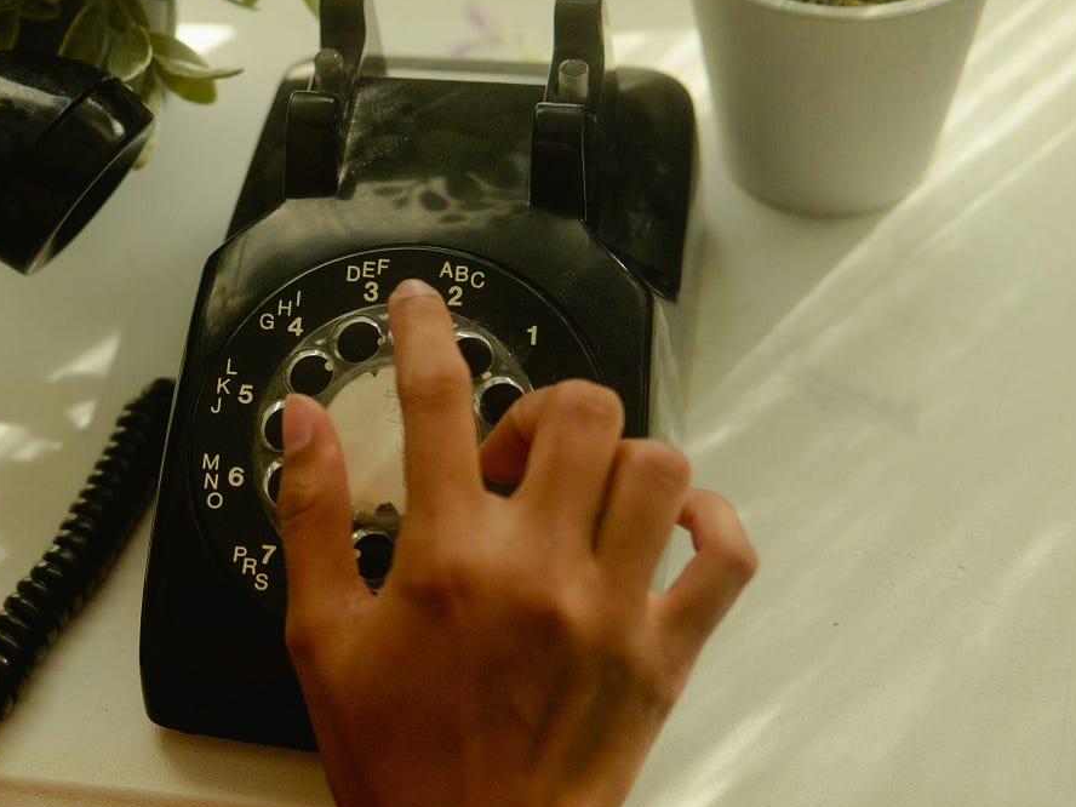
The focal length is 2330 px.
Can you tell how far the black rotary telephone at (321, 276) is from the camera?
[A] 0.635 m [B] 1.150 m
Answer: [A]
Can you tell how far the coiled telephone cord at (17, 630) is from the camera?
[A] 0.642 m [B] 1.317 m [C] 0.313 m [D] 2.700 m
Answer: [A]
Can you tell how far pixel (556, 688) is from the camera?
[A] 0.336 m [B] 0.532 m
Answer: [B]
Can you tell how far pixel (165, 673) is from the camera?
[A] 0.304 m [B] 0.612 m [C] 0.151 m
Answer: [B]
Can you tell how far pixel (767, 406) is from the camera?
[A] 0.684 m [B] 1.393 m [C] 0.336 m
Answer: [A]
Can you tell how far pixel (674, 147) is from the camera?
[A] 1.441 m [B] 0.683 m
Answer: [B]
